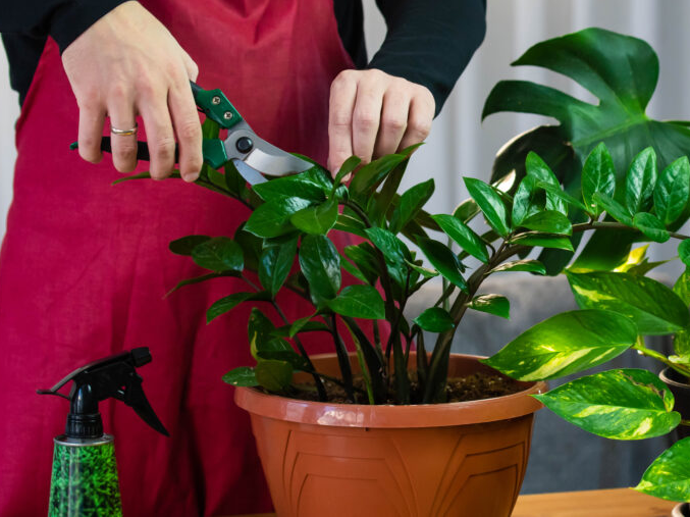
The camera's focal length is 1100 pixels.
Input: Give the depth of the pot rim relative to the camera. Answer in a sentence.
Output: I'd estimate 0.778 m.
Input: Estimate the distance between the camera and the pruning shears. Answer in a sentence.
Output: That's 0.819 m.
Input: What's the depth to point (27,8)? Tell me briefly.
Output: 0.820 m from the camera.
Input: In this picture, how far from the camera is point (37,121)? Tell me briefly.
Output: Depth: 1.005 m.
